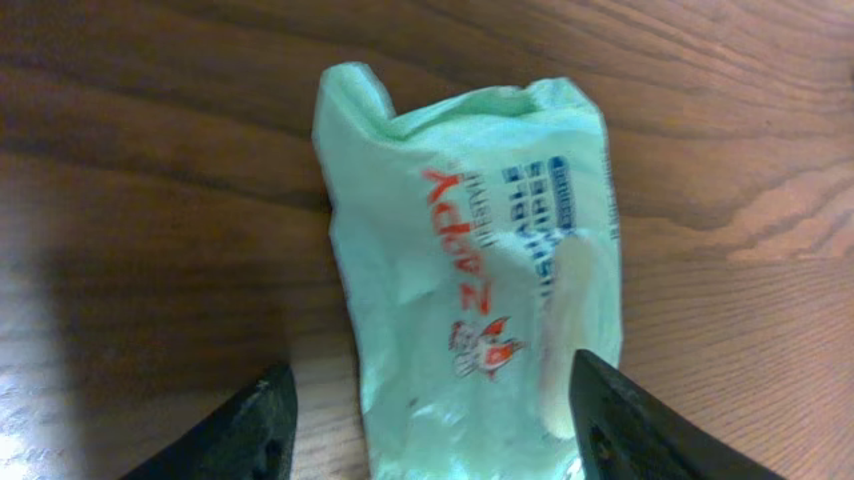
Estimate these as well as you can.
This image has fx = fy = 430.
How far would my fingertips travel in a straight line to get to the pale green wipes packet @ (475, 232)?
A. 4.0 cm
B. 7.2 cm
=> A. 4.0 cm
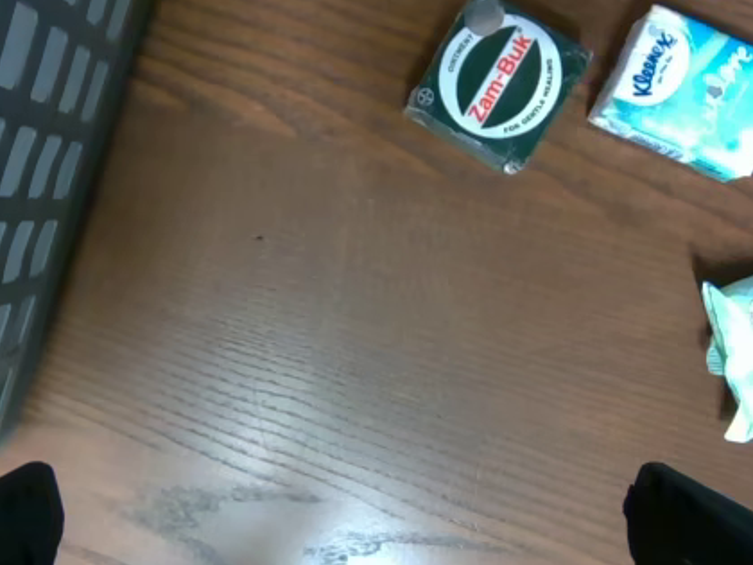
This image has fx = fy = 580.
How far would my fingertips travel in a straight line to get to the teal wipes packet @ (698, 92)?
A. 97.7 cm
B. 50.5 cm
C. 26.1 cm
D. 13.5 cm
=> C. 26.1 cm
